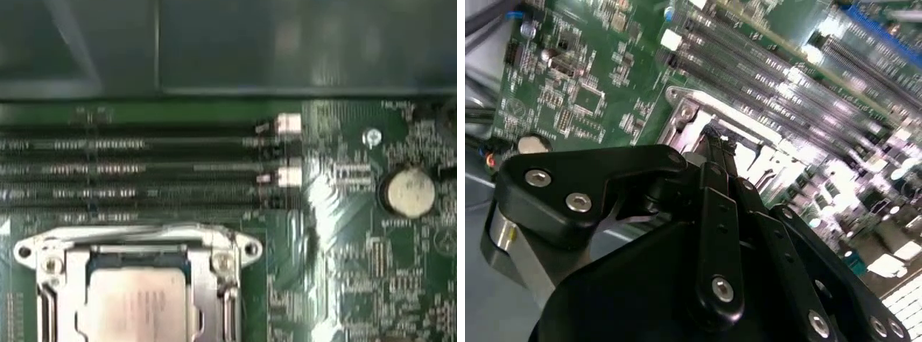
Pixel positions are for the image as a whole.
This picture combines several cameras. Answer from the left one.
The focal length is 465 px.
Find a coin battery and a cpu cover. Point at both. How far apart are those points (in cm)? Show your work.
Coin battery: pixel (409, 193), depth ~ 18.9 cm
Cpu cover: pixel (226, 309), depth ~ 18.8 cm
Offset in the image plane ~ 8.9 cm
Depth offset = 18.9 - 18.8 = 0.1 cm
Distance = sqrt(offset in the image plane**2 + depth offset**2) = sqrt(8.9**2 + 0.1**2) = 8.9 cm
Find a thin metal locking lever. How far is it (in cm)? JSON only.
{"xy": [130, 233], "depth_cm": 19.1}
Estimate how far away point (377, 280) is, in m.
0.20
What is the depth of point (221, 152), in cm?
19.1
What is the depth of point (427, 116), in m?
0.20
